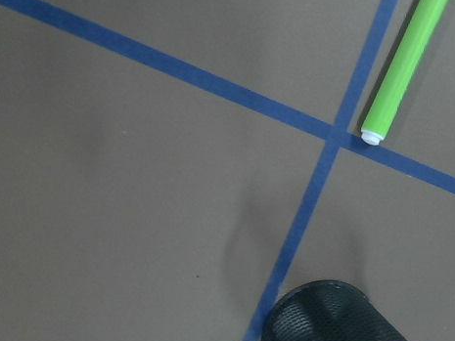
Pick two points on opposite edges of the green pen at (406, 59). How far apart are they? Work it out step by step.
Physical size ≈ 1.4 cm
Opposite edges: (395, 54), (416, 64)
Apparent size = √((416 - 395)² + (64 - 54)²) = 23 px
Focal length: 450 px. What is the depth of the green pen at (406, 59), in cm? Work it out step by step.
Distance = focal length · physical size / apparent size = 450 · 1.4 / 23 = 27.4 cm
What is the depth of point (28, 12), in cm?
23.6
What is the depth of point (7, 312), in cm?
26.6
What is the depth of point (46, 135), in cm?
25.0
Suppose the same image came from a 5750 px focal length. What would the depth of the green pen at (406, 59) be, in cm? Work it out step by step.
Distance = focal length · physical size / apparent size = 5750 · 1.4 / 23 = 350.0 cm
